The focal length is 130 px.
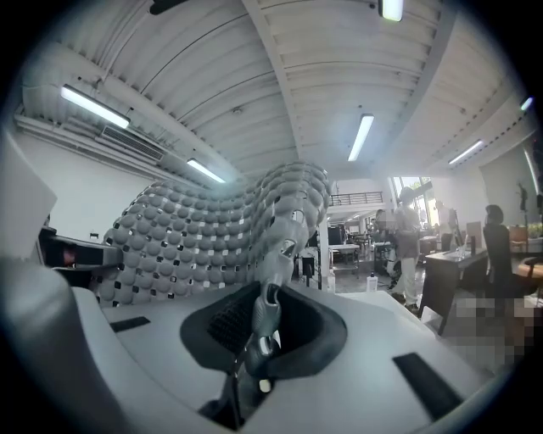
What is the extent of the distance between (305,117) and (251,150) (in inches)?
54.63

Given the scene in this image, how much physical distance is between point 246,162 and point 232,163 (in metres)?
0.363

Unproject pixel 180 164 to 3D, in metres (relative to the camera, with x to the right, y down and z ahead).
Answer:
(-2.217, -1.311, 2.615)

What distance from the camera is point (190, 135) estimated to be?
71.25 inches

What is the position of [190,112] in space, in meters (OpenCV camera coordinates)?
(-1.250, -1.654, 1.449)

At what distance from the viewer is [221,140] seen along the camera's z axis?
2260 mm

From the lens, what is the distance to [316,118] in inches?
75.21

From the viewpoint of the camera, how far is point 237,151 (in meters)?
2.706

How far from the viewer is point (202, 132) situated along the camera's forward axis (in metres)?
1.941

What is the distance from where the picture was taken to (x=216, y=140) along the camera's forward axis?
2.233 metres

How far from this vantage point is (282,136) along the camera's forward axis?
94.02 inches

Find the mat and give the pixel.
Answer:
(212, 237)

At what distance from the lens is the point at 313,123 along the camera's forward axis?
2.043m

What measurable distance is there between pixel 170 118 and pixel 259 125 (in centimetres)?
151.0
